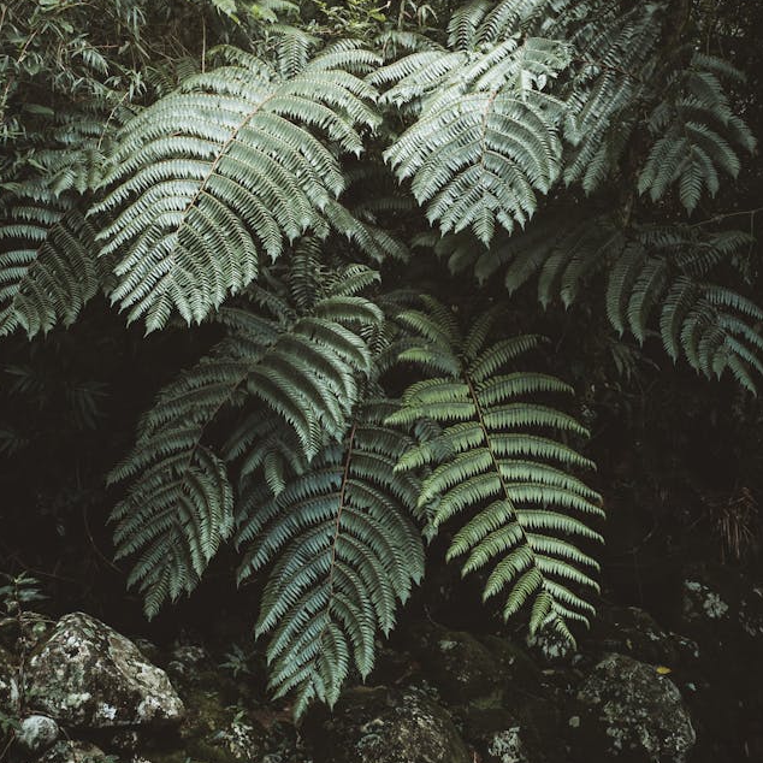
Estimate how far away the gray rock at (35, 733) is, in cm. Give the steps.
Opposite edges: (16, 733), (60, 733)
Physical span ≈ 13.3 cm
Span in pixels = 60 - 16 = 44 px
Focal length ≈ 670 px
Depth = focal length × physical span / span in pixels = 670 × 13.3 / 44 = 202.5 cm
